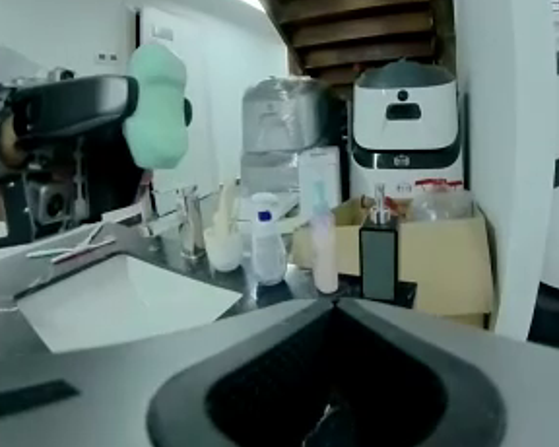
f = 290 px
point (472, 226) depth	702 mm.
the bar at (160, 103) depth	179 mm.
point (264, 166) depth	1675 mm.
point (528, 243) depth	546 mm.
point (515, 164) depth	506 mm.
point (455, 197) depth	1020 mm.
